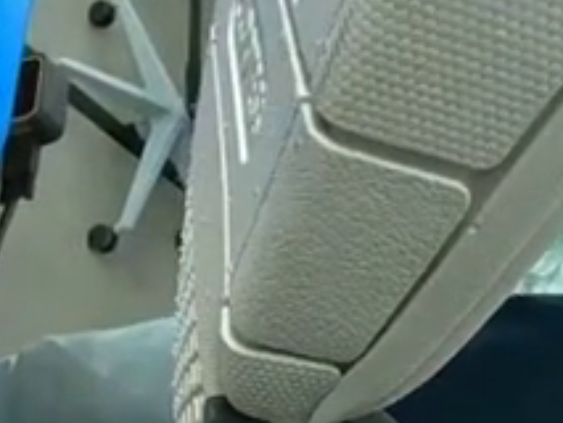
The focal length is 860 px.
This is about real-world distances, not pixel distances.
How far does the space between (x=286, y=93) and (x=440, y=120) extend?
0.050ft

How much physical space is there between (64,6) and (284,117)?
213.7cm

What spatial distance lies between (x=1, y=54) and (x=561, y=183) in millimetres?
180

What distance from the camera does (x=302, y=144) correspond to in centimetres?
7.7

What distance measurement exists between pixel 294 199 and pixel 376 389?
0.027 meters

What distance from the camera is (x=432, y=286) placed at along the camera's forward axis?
8.5cm

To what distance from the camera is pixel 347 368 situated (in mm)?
92

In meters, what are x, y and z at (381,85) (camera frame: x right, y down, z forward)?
(0.008, -0.010, 0.073)

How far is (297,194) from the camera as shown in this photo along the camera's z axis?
0.080 meters

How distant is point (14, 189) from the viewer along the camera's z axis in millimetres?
478

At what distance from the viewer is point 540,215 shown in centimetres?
8.0

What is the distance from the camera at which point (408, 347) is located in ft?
0.297

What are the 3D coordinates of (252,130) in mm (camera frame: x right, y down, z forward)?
(-3, -9, 95)

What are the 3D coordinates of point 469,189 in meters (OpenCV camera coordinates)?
(0.017, -0.002, 0.078)

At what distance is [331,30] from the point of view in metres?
0.072

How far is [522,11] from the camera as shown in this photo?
2.70 inches
